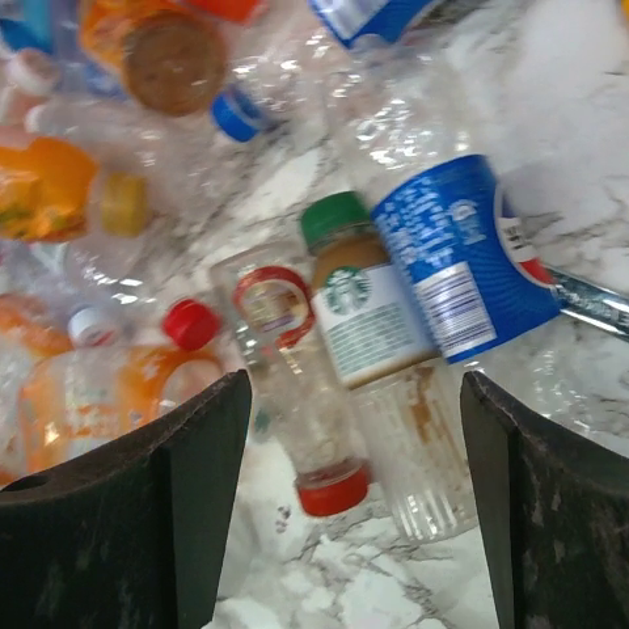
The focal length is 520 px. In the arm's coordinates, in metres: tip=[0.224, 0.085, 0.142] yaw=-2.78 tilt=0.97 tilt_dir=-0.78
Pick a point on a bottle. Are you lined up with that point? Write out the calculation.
Bottle: pixel (393, 372)
Going straight down, the gripper lands at: (450, 362)
Gap right in the image ≈ -0.034 m
Gap up in the image ≈ -0.008 m
Image right, in the arm's axes = (cos(yaw), sin(yaw)) = (cos(-2.78), sin(-2.78)) = (-0.935, -0.354)
Image up, in the arm's axes = (-sin(yaw), cos(yaw)) = (0.354, -0.935)
Move = gap right · image right + gap up · image up = -0.034 · (-0.935, -0.354) + (-0.008) · (0.354, -0.935) = (0.029, 0.020) m
Goal = tip + move = (0.224, 0.085) + (0.029, 0.020) = (0.253, 0.105) m
Length of the move = √(0.029² + 0.020²) = 0.035 m
Lined up (within 0.02 m)? 0.035 ≥ 0.02, so no
